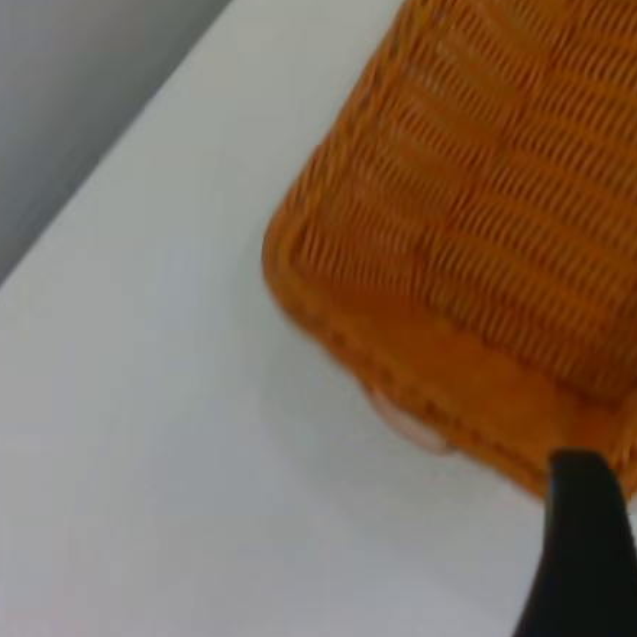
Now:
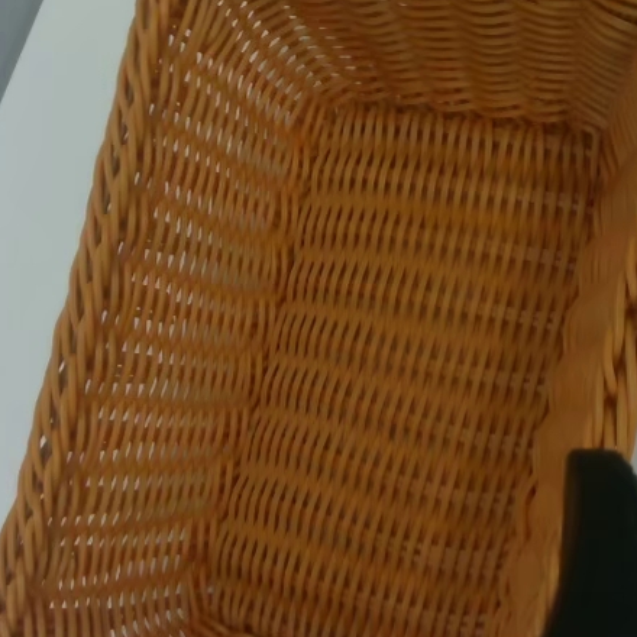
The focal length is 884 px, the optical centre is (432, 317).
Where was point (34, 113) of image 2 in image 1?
out of view
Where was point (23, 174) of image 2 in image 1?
out of view
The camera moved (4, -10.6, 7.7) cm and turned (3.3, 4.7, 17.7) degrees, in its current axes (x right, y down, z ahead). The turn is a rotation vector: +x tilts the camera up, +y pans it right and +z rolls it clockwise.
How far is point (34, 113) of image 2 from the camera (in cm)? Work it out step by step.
Same point in image 1: out of view, so can't triangulate
Depth by eye ≈ 41.2 cm
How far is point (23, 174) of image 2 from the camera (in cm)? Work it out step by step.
Same point in image 1: out of view, so can't triangulate
Depth by eye ≈ 41.0 cm
